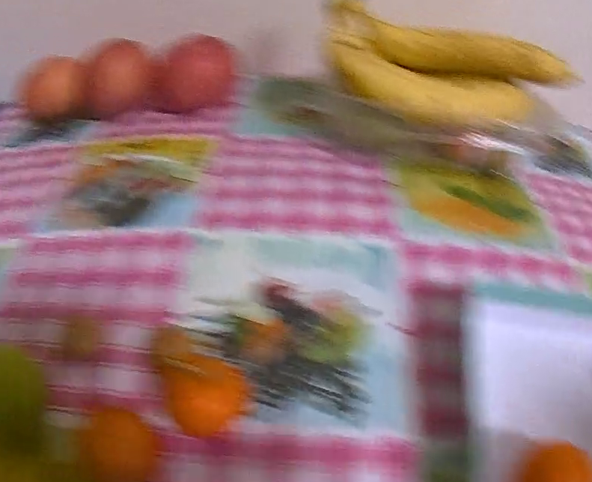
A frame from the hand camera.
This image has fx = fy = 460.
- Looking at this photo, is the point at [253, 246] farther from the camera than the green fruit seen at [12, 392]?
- Yep.
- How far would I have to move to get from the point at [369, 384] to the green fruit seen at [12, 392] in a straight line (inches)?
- 6.7 inches.
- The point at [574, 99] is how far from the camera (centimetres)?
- 43.5 centimetres.
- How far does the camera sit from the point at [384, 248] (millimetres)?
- 271 millimetres.
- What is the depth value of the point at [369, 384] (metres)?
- 0.211 metres.
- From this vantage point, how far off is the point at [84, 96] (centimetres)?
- 38.7 centimetres.
